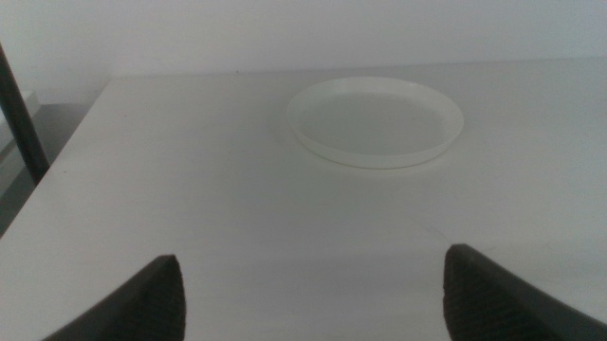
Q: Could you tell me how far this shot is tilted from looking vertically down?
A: roughly 56°
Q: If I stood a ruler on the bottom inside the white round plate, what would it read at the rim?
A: roughly 0.6 inches
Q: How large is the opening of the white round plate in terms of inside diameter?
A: roughly 7.0 inches
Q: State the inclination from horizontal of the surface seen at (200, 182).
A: roughly 0°
